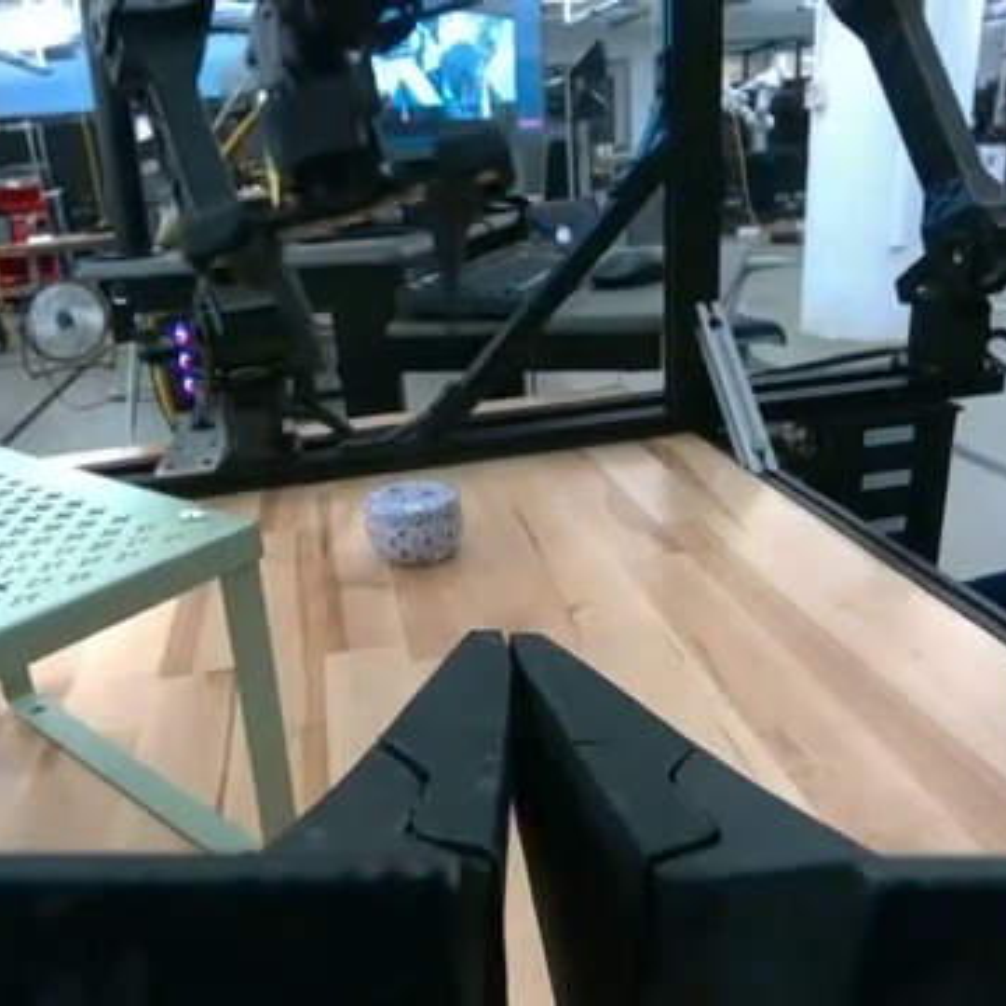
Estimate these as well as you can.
Width-wise, the small round patterned candle holder at <412, 507> comes in at 2.3 inches.
